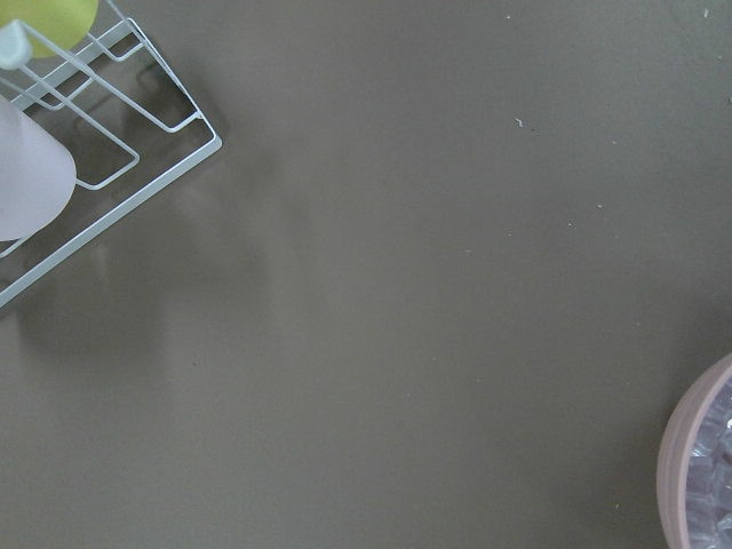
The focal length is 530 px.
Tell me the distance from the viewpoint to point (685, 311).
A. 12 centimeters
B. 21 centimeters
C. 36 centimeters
C
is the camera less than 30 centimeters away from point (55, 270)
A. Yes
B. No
B
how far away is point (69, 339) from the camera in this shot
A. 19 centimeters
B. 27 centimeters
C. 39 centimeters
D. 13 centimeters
C
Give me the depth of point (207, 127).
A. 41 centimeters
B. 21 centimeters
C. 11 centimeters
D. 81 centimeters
A
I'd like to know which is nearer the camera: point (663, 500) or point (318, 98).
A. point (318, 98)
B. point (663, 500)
B
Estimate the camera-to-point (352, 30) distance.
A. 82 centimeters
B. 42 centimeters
B
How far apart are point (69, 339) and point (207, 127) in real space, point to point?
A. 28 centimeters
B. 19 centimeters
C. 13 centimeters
B
